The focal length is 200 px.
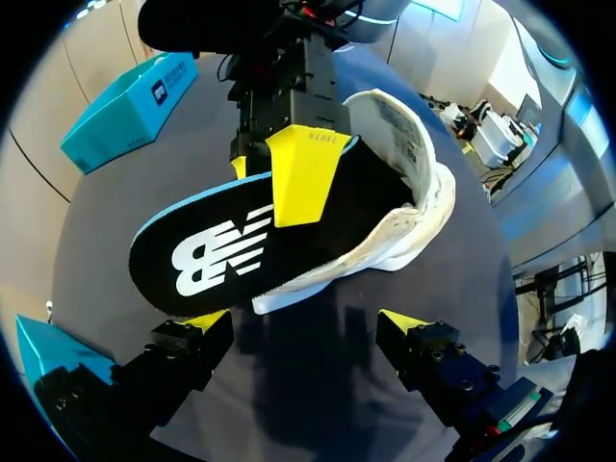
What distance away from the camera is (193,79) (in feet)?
1.364

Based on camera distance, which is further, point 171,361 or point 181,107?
point 181,107

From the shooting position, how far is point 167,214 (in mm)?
65

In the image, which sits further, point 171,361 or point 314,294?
point 314,294

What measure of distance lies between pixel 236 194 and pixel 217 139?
0.291 meters

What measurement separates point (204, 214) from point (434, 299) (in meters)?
0.246

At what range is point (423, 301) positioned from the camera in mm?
199

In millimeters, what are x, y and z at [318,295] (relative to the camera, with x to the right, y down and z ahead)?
(12, 62, 202)

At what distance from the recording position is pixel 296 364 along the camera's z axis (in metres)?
0.174

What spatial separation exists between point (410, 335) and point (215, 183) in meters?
0.276

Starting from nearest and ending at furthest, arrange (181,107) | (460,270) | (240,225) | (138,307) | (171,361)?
1. (171,361)
2. (240,225)
3. (138,307)
4. (460,270)
5. (181,107)

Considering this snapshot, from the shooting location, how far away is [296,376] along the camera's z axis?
0.168 meters

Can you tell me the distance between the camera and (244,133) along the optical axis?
10.9 centimetres

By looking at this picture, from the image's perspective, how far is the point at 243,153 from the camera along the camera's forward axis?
10.7 centimetres

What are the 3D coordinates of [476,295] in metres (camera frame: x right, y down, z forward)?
(0.237, 0.083, 0.199)

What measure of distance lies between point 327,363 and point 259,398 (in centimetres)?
8.3

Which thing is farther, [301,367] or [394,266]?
[394,266]

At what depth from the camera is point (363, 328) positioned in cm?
18.9

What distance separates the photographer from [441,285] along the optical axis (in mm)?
206

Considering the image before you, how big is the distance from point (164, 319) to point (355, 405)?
0.772ft

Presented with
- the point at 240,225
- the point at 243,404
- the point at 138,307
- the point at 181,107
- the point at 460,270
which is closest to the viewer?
the point at 240,225

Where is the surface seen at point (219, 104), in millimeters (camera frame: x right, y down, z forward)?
(-184, -280, 341)

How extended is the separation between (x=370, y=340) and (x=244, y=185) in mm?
191
